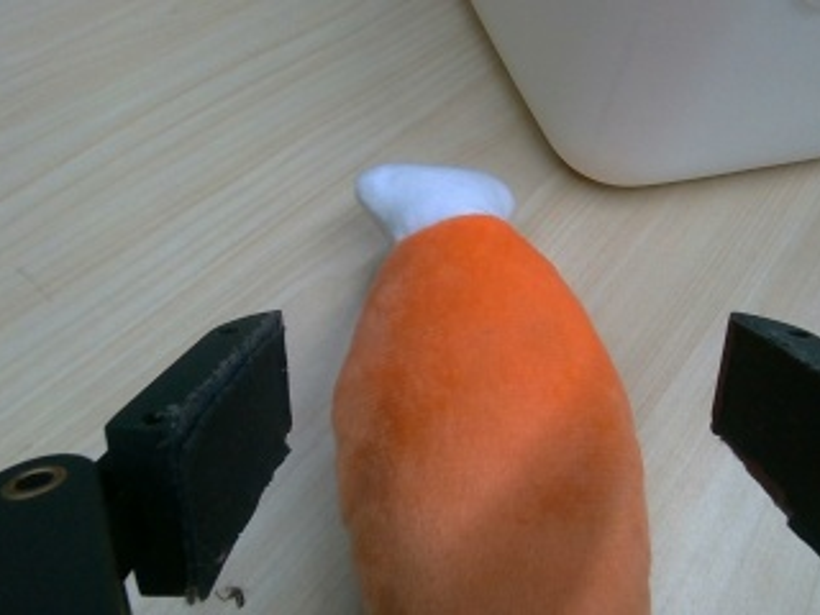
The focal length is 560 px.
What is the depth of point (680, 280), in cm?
20.5
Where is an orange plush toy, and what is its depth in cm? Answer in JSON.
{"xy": [488, 411], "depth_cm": 11.9}
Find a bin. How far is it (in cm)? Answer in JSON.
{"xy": [731, 78], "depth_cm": 17.2}
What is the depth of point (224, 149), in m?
0.217
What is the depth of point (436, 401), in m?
0.121
